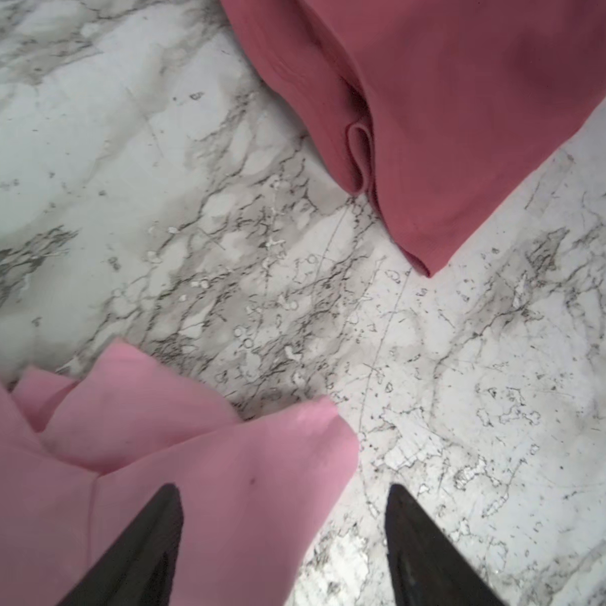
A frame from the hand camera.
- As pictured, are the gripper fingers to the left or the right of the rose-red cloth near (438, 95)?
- Left
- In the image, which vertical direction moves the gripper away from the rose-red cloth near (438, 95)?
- Down
